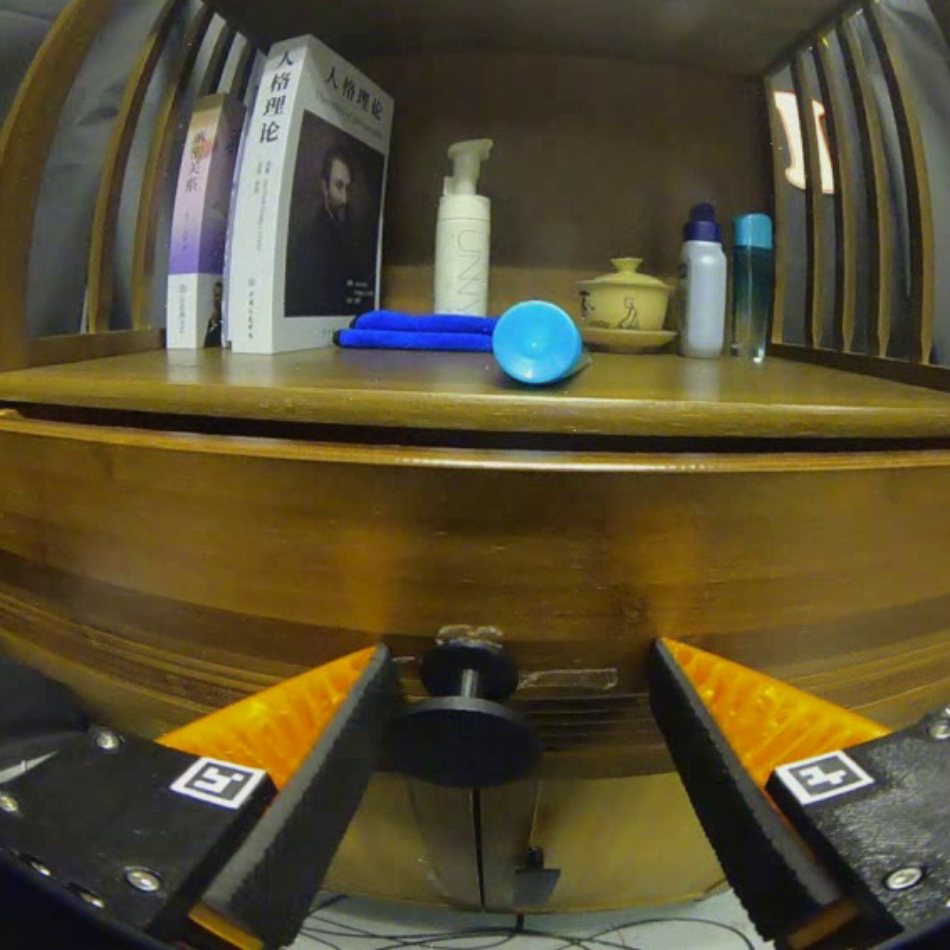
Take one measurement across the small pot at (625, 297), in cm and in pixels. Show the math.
Physical size ≈ 7.1 cm
Opposite edges: (579, 293), (670, 293)
Apparent size = 670 − 579 = 91 px
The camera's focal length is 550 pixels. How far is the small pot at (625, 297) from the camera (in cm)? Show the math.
Distance from the camera = focal length × physical size ÷ apparent size = 550 × 7.1 ÷ 91 = 42.9 cm
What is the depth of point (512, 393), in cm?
19.3
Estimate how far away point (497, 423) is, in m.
0.18
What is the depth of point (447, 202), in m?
0.42
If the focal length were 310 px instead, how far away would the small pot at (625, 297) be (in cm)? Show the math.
Distance from the camera = focal length × physical size ÷ apparent size = 310 × 7.1 ÷ 91 = 24.2 cm
